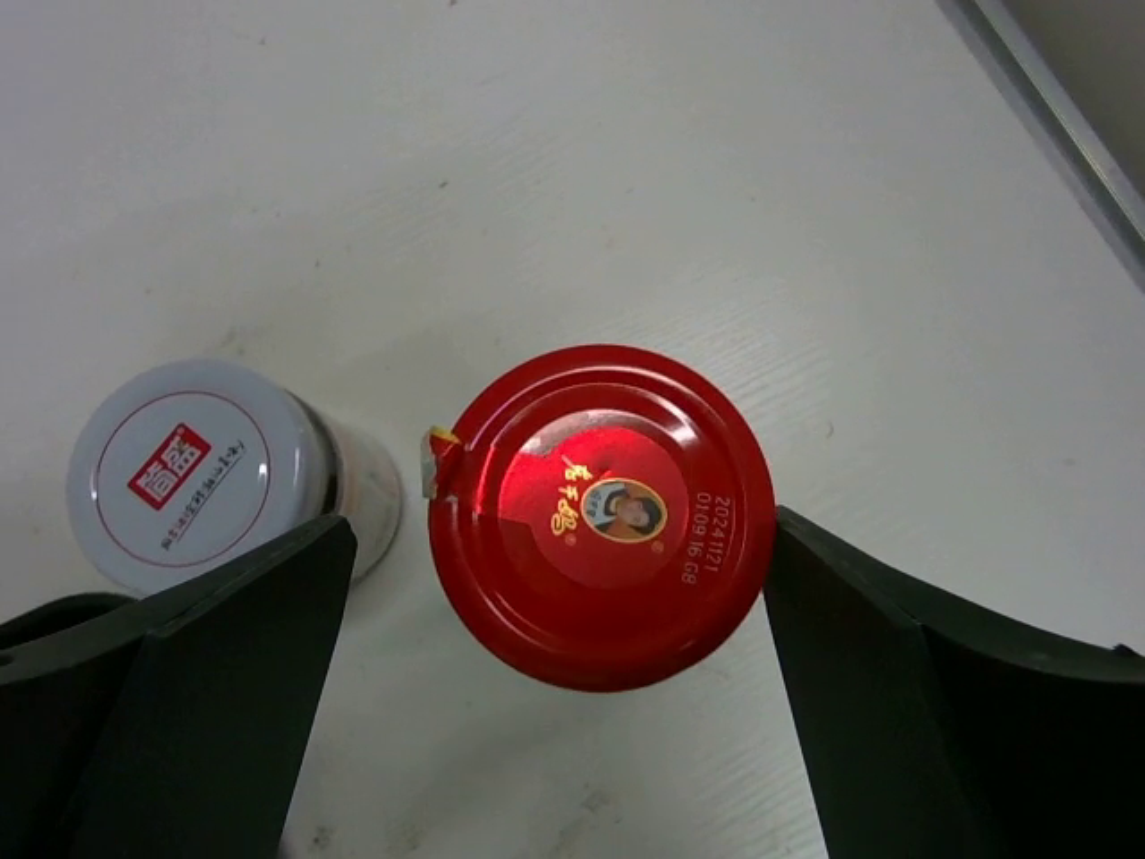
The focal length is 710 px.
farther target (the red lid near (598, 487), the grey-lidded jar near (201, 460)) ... grey-lidded jar
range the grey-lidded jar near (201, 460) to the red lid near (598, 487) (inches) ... 4
